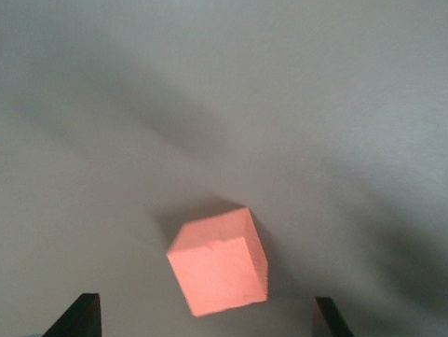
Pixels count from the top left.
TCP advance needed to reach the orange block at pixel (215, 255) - 10.1 centimetres.
